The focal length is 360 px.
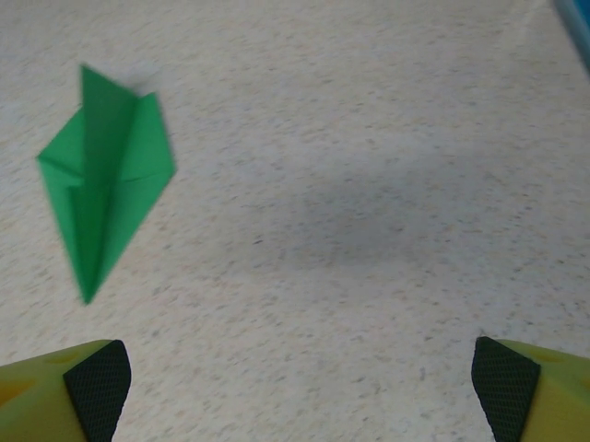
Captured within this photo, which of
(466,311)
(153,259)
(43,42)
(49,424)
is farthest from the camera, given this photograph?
(43,42)

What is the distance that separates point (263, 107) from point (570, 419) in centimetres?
32.6

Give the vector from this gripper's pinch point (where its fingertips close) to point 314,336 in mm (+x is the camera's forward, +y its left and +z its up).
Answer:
(165, -12, -45)

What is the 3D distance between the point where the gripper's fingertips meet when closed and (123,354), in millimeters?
46

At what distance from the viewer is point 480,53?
354mm

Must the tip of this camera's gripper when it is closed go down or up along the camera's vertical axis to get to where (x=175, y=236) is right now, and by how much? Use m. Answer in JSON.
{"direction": "up", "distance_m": 0.025}

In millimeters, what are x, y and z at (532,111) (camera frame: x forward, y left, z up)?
(323, -214, 102)

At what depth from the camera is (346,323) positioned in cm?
26.0

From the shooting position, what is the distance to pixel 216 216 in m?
0.300

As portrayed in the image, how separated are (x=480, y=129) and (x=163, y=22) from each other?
0.353m

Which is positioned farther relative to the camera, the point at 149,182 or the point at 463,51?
the point at 463,51

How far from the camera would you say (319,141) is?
0.324 meters

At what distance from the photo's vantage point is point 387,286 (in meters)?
0.269

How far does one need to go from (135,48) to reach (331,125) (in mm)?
236

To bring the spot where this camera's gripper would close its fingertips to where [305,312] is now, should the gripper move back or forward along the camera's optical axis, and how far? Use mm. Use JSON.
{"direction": "forward", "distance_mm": 172}

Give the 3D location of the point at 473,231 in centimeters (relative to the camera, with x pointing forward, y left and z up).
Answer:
(28.2, -13.9, -0.5)

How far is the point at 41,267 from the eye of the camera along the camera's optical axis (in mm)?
292

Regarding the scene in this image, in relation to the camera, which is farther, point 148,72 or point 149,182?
point 148,72

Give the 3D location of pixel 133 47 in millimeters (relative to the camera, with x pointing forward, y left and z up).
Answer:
(387, 177, 192)

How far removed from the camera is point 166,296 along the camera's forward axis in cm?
27.6

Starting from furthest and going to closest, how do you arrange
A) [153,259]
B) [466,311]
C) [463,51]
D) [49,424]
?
[463,51]
[153,259]
[466,311]
[49,424]

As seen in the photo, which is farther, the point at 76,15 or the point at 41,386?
the point at 76,15

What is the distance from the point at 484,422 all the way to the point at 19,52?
557 millimetres

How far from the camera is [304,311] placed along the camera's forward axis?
26.5 cm

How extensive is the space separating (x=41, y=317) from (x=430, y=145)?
13.65 inches

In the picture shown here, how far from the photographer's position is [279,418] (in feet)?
0.783

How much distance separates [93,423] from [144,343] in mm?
199
